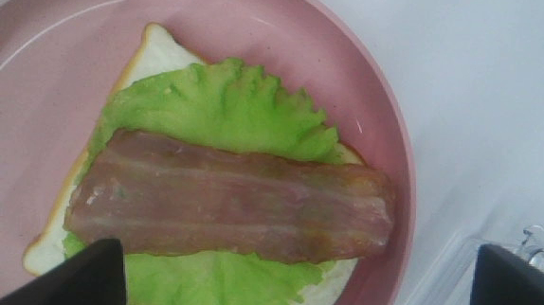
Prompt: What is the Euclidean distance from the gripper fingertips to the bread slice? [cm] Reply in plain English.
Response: It's 11.4 centimetres.

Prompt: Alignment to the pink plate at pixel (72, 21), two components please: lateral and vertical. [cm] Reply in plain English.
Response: You'd go 8.9 centimetres left and 5.4 centimetres up.

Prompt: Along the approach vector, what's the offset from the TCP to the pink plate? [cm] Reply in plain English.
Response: Approx. 9.5 centimetres.

